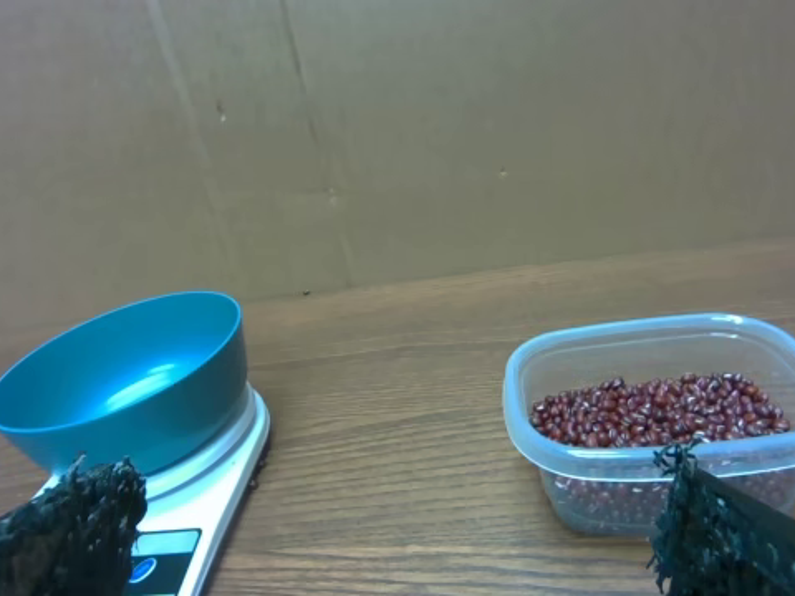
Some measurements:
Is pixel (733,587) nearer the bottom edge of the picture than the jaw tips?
Yes.
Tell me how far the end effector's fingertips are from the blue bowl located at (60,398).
39.8 cm.
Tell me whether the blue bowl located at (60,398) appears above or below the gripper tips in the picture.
Above.
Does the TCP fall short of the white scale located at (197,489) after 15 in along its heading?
No.
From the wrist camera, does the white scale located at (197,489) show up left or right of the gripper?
Left.
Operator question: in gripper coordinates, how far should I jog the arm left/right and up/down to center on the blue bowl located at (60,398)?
Left 25.9 cm / down 16.2 cm.
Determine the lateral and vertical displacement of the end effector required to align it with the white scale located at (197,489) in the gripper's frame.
Left 13.6 cm / down 18.5 cm.
